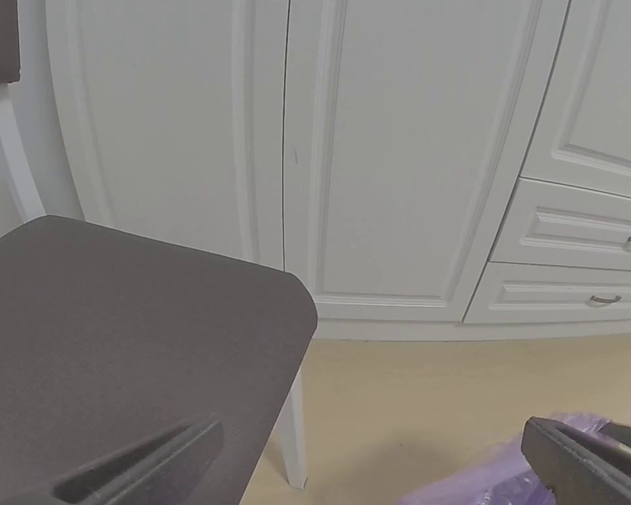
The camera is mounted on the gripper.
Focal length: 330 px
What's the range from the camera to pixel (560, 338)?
roughly 75.2 cm
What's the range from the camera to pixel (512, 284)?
roughly 63.7 cm
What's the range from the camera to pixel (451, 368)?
roughly 70.0 cm
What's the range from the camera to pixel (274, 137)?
roughly 49.5 cm
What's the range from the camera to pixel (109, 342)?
roughly 19.9 cm
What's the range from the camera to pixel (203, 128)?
roughly 49.1 cm
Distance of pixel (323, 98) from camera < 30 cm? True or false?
false
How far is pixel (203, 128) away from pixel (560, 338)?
roughly 99.1 cm
